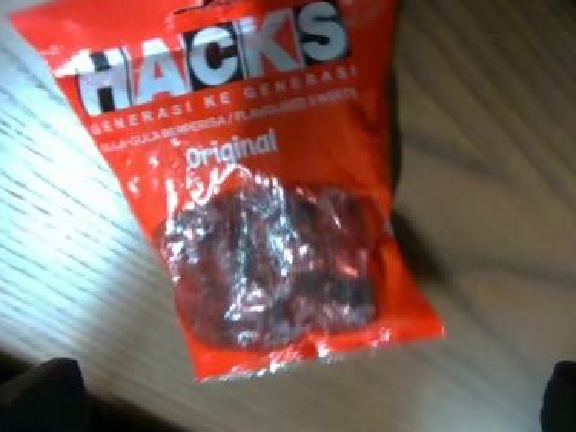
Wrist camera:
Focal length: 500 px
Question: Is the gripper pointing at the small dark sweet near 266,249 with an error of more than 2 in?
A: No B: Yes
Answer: A

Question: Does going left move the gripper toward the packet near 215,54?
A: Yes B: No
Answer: A

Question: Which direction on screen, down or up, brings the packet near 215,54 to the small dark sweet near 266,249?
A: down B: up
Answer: A

